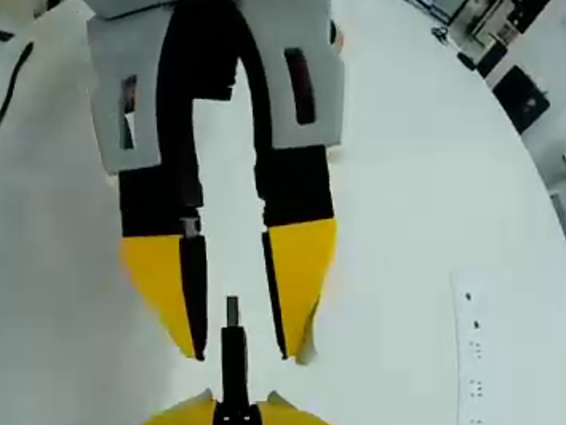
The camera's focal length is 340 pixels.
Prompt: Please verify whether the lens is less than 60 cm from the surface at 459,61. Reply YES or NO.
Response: NO.

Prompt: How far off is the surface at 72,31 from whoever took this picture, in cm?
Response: Somewhere near 30 cm.

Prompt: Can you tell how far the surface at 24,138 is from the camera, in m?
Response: It's about 0.21 m away.

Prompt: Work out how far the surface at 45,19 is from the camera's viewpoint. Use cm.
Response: The camera is 30 cm from the surface at 45,19.

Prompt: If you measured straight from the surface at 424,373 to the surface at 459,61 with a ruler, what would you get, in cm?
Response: It comes to 125 cm.

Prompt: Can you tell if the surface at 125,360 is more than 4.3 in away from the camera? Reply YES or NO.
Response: YES.

